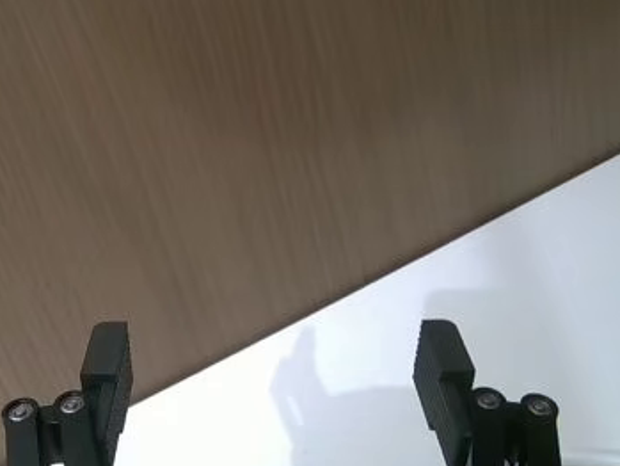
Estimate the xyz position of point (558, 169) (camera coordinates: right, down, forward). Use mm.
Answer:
(184, -47, 536)

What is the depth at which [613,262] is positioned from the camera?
1.447ft

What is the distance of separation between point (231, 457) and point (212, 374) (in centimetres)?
7.0

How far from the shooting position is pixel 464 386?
166 mm

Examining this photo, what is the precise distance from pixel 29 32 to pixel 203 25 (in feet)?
0.294

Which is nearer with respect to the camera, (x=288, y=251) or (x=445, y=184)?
(x=288, y=251)

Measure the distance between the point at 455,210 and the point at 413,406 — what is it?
0.170 m

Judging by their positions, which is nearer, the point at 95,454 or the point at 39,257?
the point at 95,454

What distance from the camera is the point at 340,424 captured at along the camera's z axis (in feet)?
1.218

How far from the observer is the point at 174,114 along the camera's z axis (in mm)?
372

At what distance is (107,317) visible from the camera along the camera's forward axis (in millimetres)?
392

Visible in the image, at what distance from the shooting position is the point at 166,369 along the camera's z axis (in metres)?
0.422

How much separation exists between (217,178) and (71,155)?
3.32 inches

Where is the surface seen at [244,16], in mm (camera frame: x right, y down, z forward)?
(-36, -117, 373)

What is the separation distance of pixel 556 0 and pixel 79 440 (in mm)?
440

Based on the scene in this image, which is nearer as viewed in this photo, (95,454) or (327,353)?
(95,454)

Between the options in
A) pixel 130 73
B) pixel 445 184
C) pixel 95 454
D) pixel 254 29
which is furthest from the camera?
pixel 445 184

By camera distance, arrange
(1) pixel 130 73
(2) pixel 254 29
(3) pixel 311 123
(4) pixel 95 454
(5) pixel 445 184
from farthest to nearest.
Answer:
(5) pixel 445 184 → (3) pixel 311 123 → (2) pixel 254 29 → (1) pixel 130 73 → (4) pixel 95 454

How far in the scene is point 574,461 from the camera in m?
0.322

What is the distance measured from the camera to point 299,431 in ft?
1.225

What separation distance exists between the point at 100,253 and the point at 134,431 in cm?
10.6

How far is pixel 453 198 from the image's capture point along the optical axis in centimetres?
49.3

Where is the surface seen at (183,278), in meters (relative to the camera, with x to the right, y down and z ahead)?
(-0.074, 0.026, 0.409)
